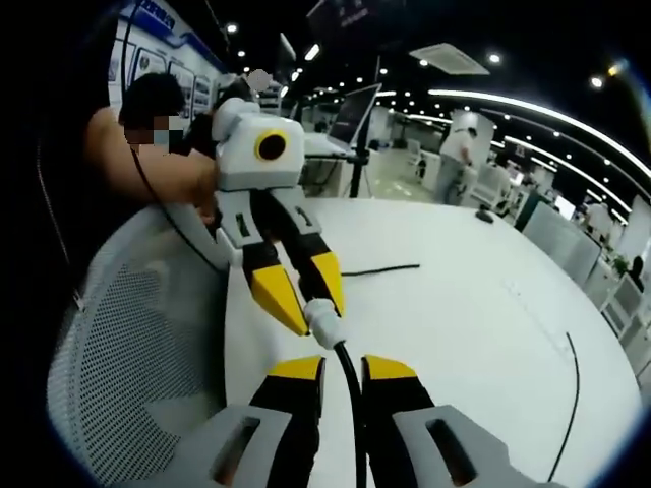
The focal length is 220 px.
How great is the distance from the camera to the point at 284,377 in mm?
76

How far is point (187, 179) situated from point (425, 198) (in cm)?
373.7

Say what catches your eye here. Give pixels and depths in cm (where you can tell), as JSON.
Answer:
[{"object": "cable", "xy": [356, 408]}, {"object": "gland", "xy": [320, 320], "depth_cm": 12.5}]

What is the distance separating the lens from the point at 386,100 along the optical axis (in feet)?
15.045

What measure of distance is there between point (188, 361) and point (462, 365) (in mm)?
345

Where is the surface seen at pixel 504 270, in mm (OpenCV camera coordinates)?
(464, 54, 452)

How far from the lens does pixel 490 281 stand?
1.325 ft

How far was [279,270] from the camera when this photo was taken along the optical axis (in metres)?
0.139

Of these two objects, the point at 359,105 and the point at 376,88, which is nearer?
the point at 376,88

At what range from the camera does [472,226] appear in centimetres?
68.2

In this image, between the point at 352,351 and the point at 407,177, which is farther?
the point at 407,177

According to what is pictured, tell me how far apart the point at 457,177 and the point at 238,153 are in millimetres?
3902

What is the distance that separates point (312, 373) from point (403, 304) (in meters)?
0.270

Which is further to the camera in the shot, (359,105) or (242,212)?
(359,105)

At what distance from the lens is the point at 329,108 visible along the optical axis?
14.517 ft

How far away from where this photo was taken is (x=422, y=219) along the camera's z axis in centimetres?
63.6

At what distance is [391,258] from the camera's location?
1.390 ft

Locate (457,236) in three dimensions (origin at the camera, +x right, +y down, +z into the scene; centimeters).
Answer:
(37.1, -4.5, 57.4)
